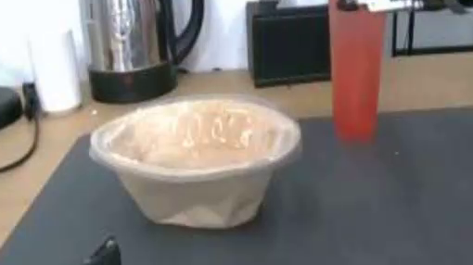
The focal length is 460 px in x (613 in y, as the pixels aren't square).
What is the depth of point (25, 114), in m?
0.719
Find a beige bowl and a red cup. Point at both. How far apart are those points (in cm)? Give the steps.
Beige bowl: pixel (188, 153), depth ≈ 51.1 cm
Red cup: pixel (355, 32), depth ≈ 54.5 cm
Offset across the image ≈ 22.4 cm
Depth offset = 54.5 − 51.1 = 3.4 cm
Total distance = √(offset across the image² + depth offset²) = √(22.4² + 3.4²) = 22.7 cm
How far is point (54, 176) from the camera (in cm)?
56.3
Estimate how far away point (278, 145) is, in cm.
44.6
